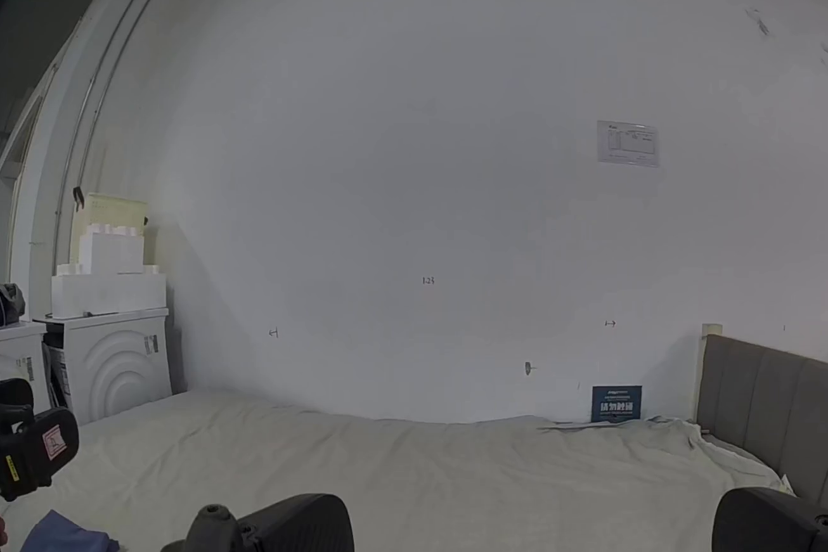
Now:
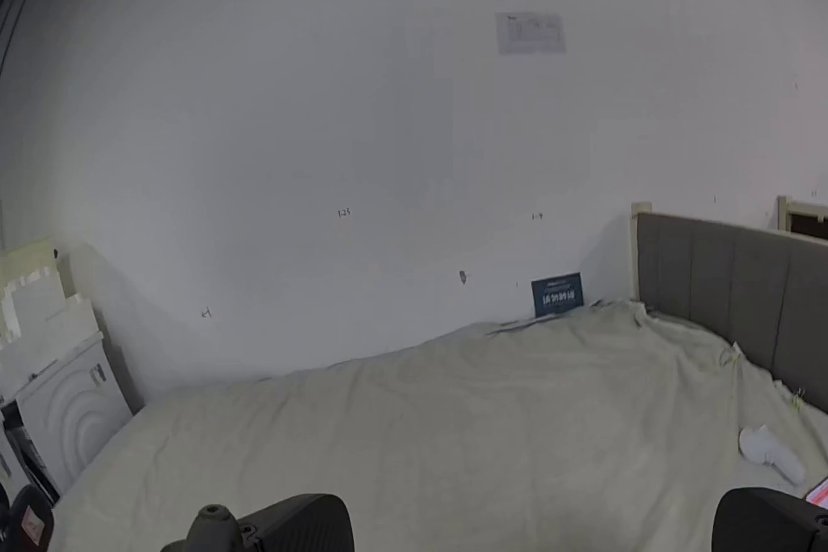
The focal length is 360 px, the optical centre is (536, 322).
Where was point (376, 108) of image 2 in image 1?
[478, 191]
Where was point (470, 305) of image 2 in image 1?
[528, 397]
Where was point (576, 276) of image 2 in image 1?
[638, 389]
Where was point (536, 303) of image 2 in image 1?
[593, 408]
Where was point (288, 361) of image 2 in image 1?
[339, 402]
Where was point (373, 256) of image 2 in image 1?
[446, 329]
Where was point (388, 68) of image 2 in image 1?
[495, 155]
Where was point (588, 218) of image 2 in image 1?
[658, 334]
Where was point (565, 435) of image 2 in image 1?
[597, 540]
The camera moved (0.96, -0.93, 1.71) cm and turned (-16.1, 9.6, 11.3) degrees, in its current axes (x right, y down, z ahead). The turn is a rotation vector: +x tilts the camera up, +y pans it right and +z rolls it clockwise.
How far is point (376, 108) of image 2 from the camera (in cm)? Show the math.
Same point in image 1: (478, 191)
Lens distortion: too large to triangulate
Depth by eye ~ 91.0 cm
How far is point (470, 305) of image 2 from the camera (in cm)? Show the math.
Same point in image 1: (528, 397)
Lens distortion: small
With the camera's turn undone = (528, 397) rotated by (16.1, -9.6, -11.3) degrees = (473, 302)
Shift in x = 473 - 470 = 3 px, too small to triangulate
Depth by eye ~ 118.8 cm
